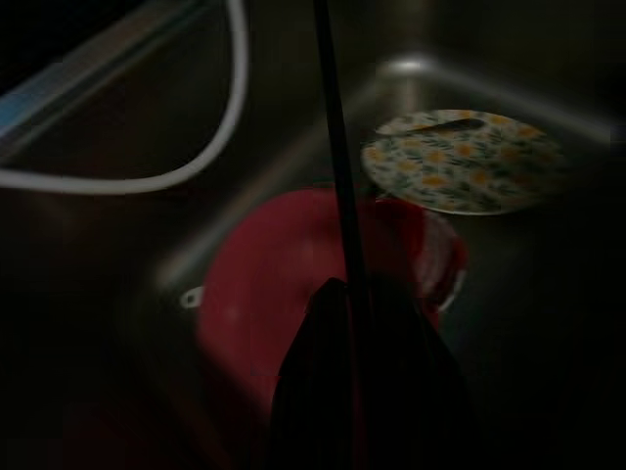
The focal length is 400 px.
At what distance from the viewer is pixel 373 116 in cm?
43.9

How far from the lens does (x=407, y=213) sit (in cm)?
32.7

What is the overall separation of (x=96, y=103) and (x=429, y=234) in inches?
10.18

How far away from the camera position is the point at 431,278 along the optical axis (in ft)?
1.018

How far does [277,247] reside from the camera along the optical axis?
0.311 m

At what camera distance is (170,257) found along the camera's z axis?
369mm

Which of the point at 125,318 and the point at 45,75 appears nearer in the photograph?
the point at 45,75

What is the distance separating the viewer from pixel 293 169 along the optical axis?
1.355 ft

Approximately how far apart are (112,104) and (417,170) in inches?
10.30

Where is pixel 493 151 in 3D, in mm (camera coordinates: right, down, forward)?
(171, -77, 384)

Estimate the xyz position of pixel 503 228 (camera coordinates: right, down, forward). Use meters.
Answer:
(0.157, -0.002, 0.333)

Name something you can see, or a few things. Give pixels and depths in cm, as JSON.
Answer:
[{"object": "floral plate", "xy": [466, 161], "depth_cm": 38.0}]

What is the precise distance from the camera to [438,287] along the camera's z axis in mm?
301

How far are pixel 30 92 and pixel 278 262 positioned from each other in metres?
0.194

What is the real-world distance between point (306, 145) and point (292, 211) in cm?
14.2

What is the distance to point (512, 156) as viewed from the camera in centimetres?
37.6

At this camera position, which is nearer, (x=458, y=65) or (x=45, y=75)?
(x=45, y=75)

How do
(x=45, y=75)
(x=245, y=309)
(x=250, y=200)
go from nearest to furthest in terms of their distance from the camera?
1. (x=45, y=75)
2. (x=245, y=309)
3. (x=250, y=200)
